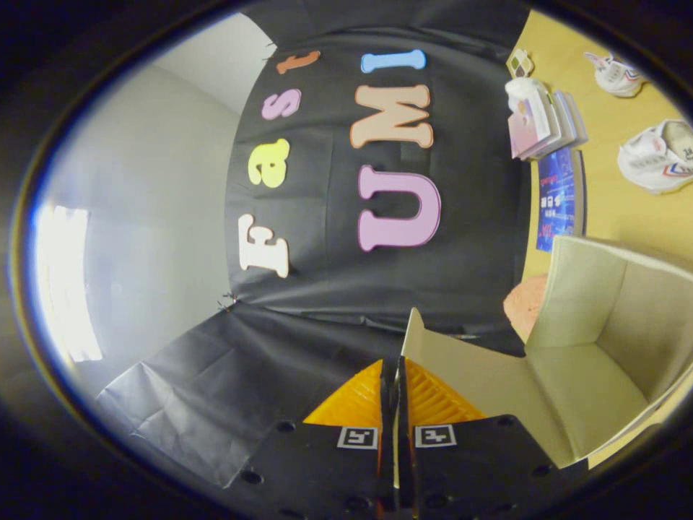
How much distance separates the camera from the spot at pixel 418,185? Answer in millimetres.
Looks like 776mm.
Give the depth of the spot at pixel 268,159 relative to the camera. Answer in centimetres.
The camera is 97.5cm from the spot at pixel 268,159.
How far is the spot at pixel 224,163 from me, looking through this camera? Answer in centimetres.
Close to 107.8cm.
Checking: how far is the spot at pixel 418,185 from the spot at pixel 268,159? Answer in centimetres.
Close to 69.9cm.
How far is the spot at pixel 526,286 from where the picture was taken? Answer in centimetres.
Roughly 42.6cm from the viewpoint.
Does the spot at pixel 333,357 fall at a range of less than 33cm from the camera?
no
